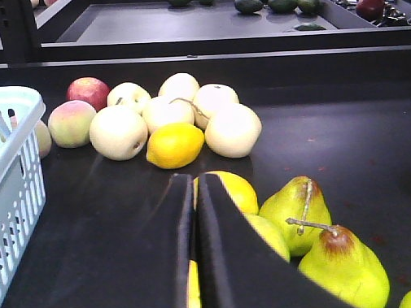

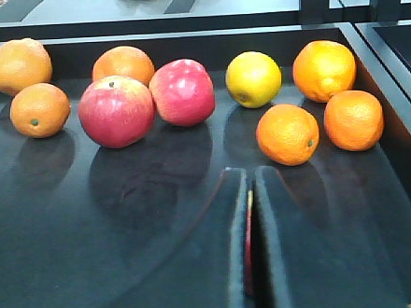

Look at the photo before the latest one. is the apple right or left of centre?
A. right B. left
B. left
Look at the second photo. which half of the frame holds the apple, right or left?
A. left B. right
A. left
